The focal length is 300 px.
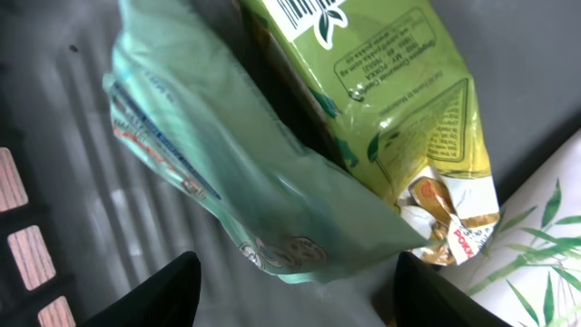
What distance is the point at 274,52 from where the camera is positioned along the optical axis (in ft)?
0.30

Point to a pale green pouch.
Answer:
[228, 173]

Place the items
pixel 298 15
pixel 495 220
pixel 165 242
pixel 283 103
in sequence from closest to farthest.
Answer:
pixel 298 15 < pixel 495 220 < pixel 283 103 < pixel 165 242

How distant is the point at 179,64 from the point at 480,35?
122 mm

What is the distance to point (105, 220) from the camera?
14.3cm

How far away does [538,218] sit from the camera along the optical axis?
114mm

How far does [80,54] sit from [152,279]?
0.11 metres

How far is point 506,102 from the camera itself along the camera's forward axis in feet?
0.42

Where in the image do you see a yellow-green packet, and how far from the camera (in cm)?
[381,101], 7.8 cm

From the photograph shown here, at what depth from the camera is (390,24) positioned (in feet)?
0.24

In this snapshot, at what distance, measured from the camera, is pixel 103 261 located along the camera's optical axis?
14.7 centimetres

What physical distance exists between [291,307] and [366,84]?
0.399 ft

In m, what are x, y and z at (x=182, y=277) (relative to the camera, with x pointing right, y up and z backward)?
(-0.030, -0.031, -0.082)

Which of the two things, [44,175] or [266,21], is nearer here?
[266,21]

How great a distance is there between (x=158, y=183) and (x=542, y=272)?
161mm

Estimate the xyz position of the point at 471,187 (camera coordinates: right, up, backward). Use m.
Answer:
(0.060, -0.008, -0.097)

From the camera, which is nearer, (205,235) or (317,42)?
(317,42)

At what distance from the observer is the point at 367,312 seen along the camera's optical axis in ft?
0.49

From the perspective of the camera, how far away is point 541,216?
114 mm
